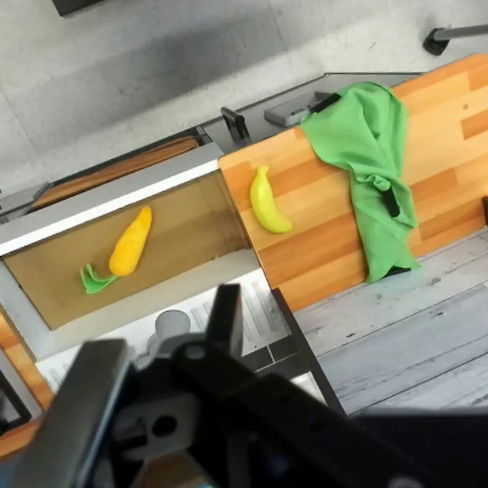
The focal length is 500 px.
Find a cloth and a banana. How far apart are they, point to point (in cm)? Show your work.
Cloth: at (381, 160), depth: about 64.1 cm
Banana: at (267, 201), depth: about 63.9 cm
Gap in the image plane: about 15.6 cm
Depth gap = 64.1 - 63.9 = 0.2 cm
Distance = sqrt(gap in the image plane^2 + depth gap^2) = sqrt(15.6^2 + 0.2^2) = 15.6 cm
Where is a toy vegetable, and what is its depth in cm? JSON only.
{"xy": [130, 245], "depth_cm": 70.2}
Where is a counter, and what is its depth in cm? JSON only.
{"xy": [311, 253], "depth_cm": 69.2}
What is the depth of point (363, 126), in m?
0.62
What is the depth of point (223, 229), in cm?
74.6
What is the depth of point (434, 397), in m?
0.50
